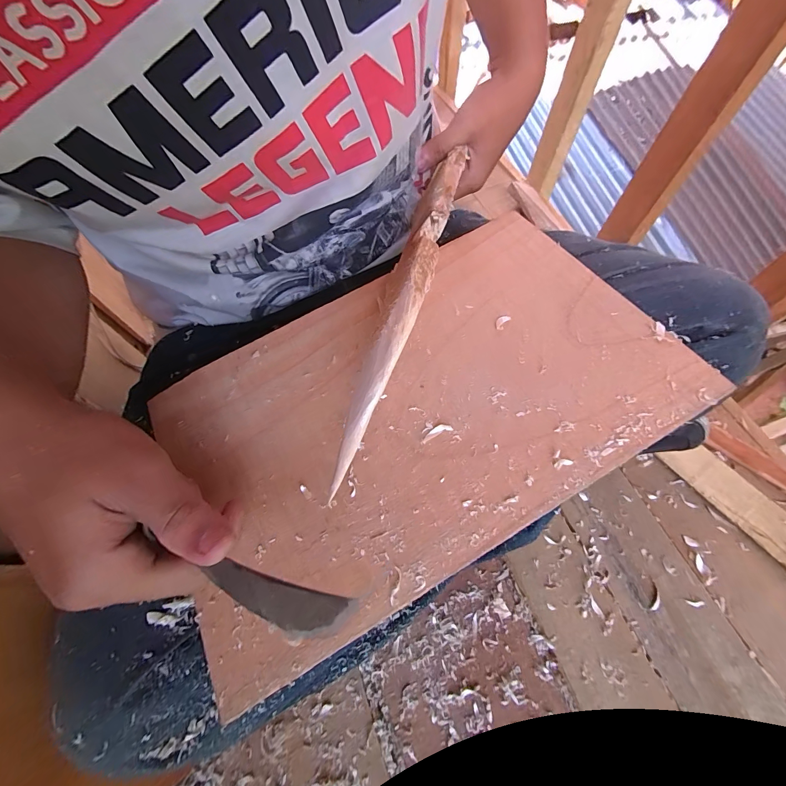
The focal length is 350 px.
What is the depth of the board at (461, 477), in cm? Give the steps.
Endpoints: (218, 713), (727, 381)
Actual size ~ 39.9 cm
Apparent size = sqrt((727 - 218)**2 + (713 - 381)**2) = 608 px
Distance from the camera = focal length * actual size / apparent size = 350 * 39.9 / 608 = 23.0 cm
